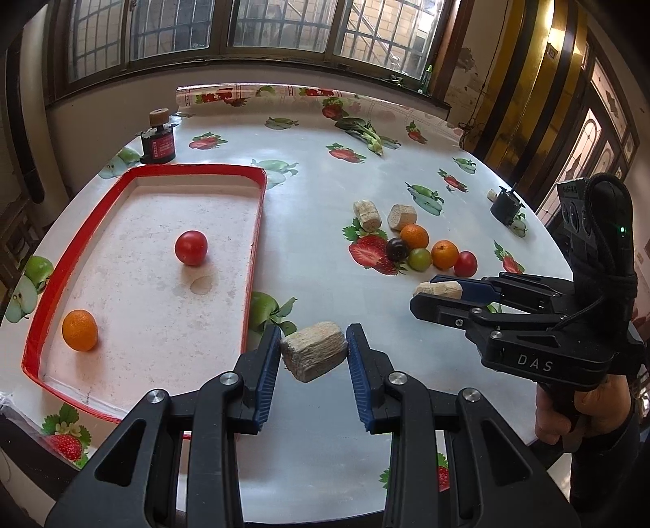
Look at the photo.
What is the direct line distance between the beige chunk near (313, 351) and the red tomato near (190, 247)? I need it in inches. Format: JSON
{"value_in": 6.1}

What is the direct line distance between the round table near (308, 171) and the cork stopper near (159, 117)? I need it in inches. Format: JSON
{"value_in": 10.3}

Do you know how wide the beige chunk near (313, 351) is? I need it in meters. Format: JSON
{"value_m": 0.032}

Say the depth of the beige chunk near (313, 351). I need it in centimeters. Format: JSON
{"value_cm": 11.1}

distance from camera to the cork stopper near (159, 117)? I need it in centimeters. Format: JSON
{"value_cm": 28.5}

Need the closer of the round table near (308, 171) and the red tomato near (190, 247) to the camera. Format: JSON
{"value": "red tomato"}

